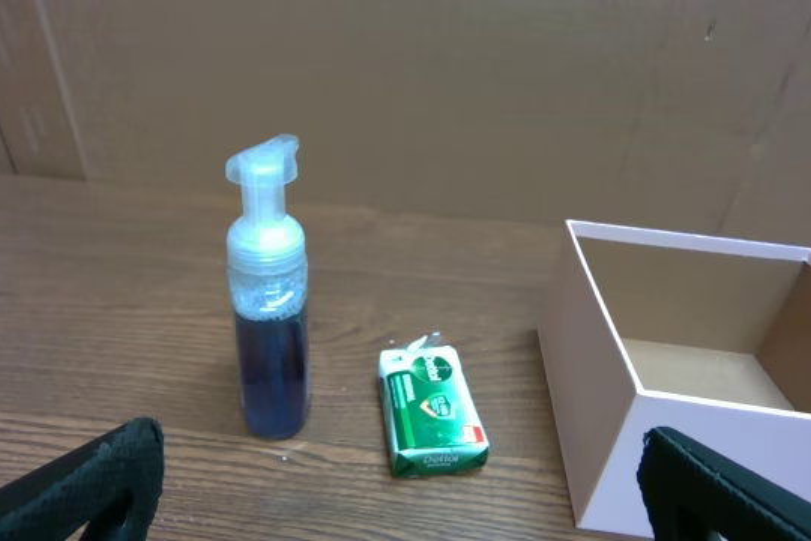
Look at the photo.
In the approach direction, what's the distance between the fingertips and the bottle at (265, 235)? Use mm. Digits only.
167

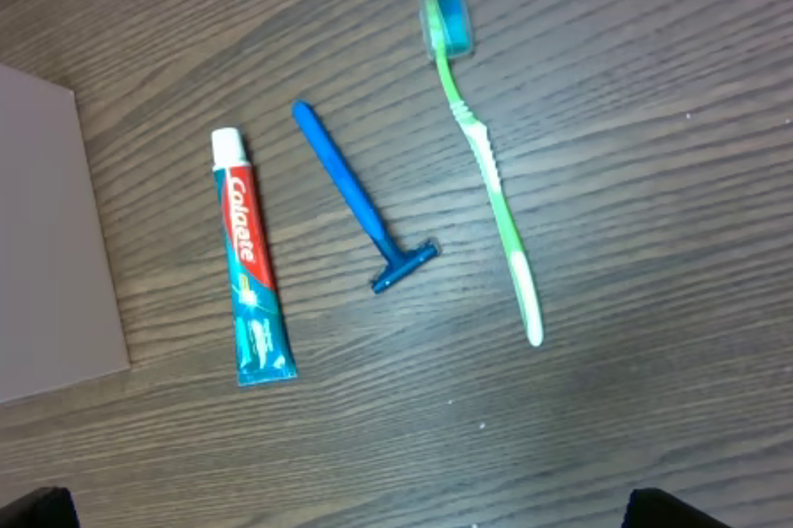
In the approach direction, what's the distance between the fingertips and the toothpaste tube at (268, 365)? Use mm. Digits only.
218

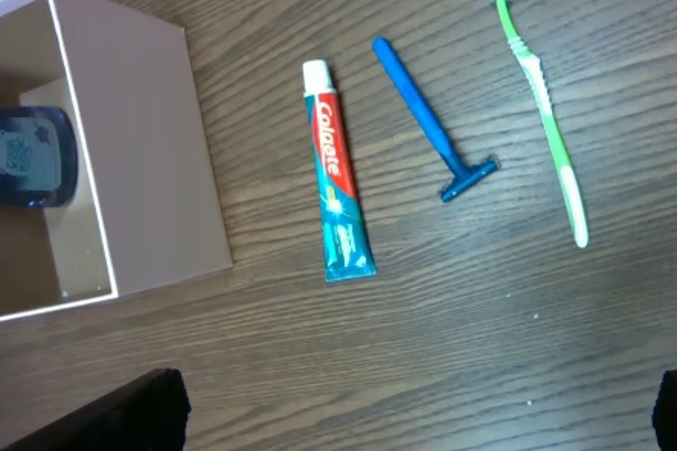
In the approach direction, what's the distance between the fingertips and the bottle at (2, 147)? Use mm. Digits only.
269

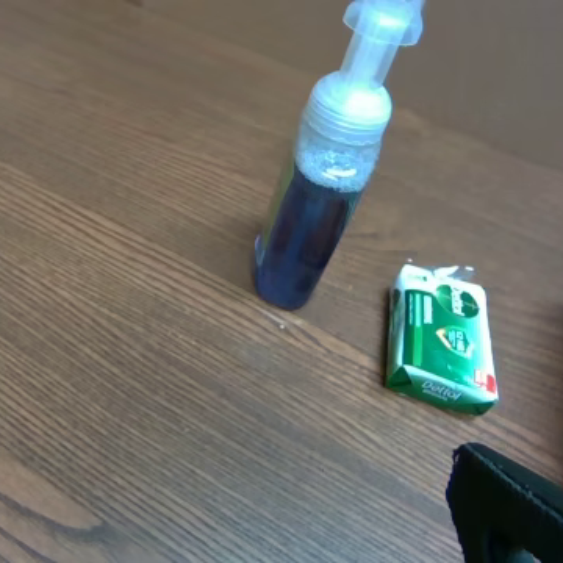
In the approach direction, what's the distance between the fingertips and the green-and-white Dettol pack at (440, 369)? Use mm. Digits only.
151

